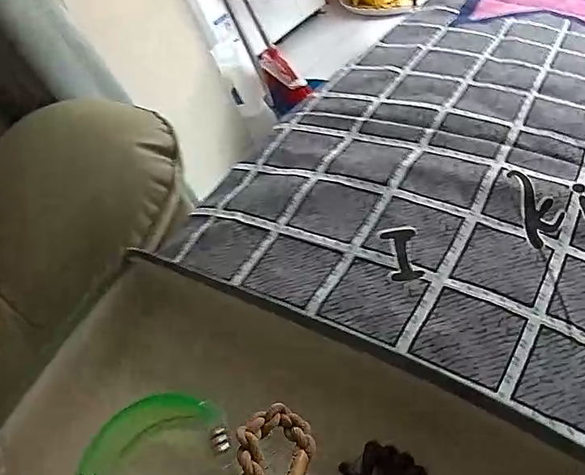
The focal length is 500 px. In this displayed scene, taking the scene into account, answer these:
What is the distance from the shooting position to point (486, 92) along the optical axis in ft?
0.93

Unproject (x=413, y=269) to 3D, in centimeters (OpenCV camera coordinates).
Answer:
(5.1, 1.2, 20.7)

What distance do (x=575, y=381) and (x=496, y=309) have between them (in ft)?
0.14

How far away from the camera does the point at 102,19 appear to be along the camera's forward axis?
871mm

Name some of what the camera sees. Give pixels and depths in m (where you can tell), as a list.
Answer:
- blanket (568,277): 0.182 m
- tray (488,472): 0.129 m
- brown braided rope bracelet (275,472)

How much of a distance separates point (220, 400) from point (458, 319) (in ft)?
0.32

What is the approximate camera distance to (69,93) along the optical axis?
79.3 centimetres

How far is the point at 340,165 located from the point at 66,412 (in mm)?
183

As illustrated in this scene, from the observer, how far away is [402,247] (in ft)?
0.71

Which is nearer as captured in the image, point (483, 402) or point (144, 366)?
point (483, 402)

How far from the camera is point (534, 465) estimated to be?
0.12 metres

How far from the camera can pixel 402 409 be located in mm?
146

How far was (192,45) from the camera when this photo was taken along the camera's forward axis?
110.0 centimetres

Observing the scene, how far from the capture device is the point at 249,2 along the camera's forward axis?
3.617 ft

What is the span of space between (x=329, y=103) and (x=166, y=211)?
23.4cm

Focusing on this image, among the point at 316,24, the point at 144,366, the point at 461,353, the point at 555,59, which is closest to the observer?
the point at 461,353

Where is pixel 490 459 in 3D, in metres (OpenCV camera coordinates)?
(0.059, 0.062, 0.128)

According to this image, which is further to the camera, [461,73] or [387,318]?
[461,73]
